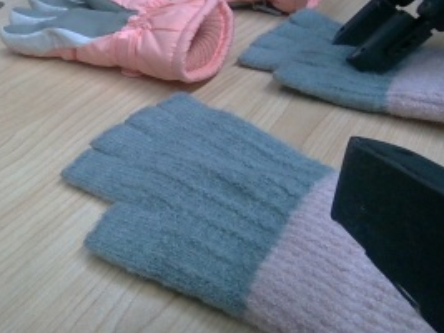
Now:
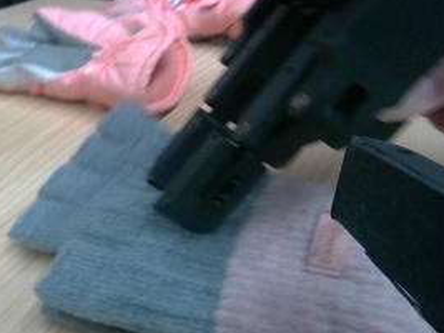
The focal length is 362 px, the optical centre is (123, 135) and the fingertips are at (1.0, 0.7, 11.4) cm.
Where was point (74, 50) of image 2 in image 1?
[108, 14]
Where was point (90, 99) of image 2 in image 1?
[126, 65]
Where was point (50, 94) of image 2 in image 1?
[84, 59]
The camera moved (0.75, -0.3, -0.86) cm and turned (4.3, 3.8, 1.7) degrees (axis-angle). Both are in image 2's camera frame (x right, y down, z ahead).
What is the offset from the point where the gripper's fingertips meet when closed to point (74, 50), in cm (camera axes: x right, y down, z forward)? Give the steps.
Match in image 1: (108, 14)
Lens distortion: small
Corrected for the turn = (108, 14) rotated by (-4.3, -3.8, -1.7) degrees = (81, 44)
Shift in x = 81 - 74 = 7 px, too small to triangulate
Depth: about 29.4 cm
Right of the camera = (x - centre x) * depth / focal length = (74 - 123) * 29.4 / 362 = -4.0 cm
Down from the camera = (y - centre y) * depth / focal length = (50 - 135) * 29.4 / 362 = -6.9 cm
From the fingertips = (right, down, depth) - fingertips = (-4.0, -6.9, 29.4) - (1.0, 0.7, 11.4) = (-5.0, -7.6, 18.0) cm
Would the fingertips close on that exact spot? no
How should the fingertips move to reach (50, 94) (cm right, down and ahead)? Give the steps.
Match in image 1: (84, 59)
Lens distortion: small
Corrected for the turn = (84, 59) rotated by (-4.3, -3.8, -1.7) degrees = (58, 88)
Shift in x = 58 - 50 = 8 px, too small to triangulate
Depth: about 29.0 cm
Right of the camera = (x - centre x) * depth / focal length = (50 - 123) * 29.0 / 362 = -5.8 cm
Down from the camera = (y - centre y) * depth / focal length = (94 - 135) * 29.0 / 362 = -3.3 cm
From the fingertips = (right, down, depth) - fingertips = (-5.8, -3.3, 29.0) - (1.0, 0.7, 11.4) = (-6.8, -4.0, 17.6) cm
Would the fingertips close on that exact spot? no
